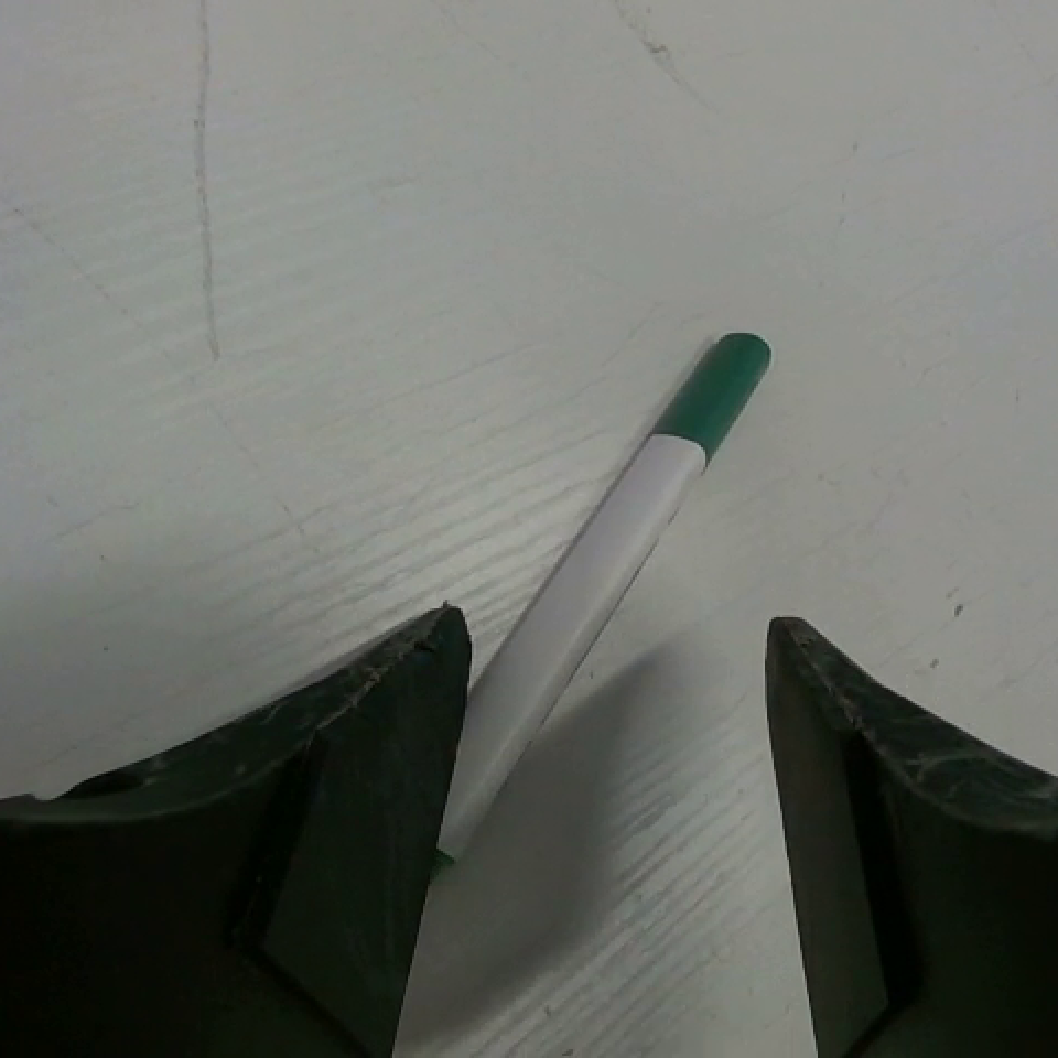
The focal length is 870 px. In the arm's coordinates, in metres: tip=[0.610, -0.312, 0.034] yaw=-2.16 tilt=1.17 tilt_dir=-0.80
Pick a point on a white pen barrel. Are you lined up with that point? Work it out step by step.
White pen barrel: pixel (514, 695)
Going straight down, the gripper lands at: (580, 643)
Gap right in the picture ≈ -0.012 m
Gap up in the picture ≈ -0.009 m
Picture right, in the arm's axes = (cos(yaw), sin(yaw)) = (cos(-2.16), sin(-2.16)) = (-0.556, -0.831)
Picture up, in the arm's axes = (-sin(yaw), cos(yaw)) = (0.831, -0.556)
Move = gap right × picture right + gap up × picture up = -0.012 × (-0.556, -0.831) + (-0.009) × (0.831, -0.556) = (-0.001, 0.015) m
New position = tip + move = (0.610, -0.312) + (-0.001, 0.015) = (0.609, -0.297) m
Length of the move = √((-0.001)² + 0.015²) = 0.015 m
Lined up (within 0.02 m)? 0.015 < 0.02, so yes
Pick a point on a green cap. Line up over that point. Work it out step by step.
Green cap: pixel (710, 402)
Going straight down, the gripper lands at: (580, 643)
Gap right in the picture ≈ 0.024 m
Gap up in the picture ≈ 0.049 m
Picture right, in the arm's axes = (cos(yaw), sin(yaw)) = (cos(-2.16), sin(-2.16)) = (-0.556, -0.831)
Picture up, in the arm's axes = (-sin(yaw), cos(yaw)) = (0.831, -0.556)
Move = gap right × picture right + gap up × picture up = 0.024 × (-0.556, -0.831) + 0.049 × (0.831, -0.556) = (0.027, -0.047) m
New position = tip + move = (0.610, -0.312) + (0.027, -0.047) = (0.637, -0.359) m
Length of the move = √(0.027² + (-0.047)²) = 0.054 m
Already lined up (within 0.02 m)? 0.054 ≥ 0.02, so no
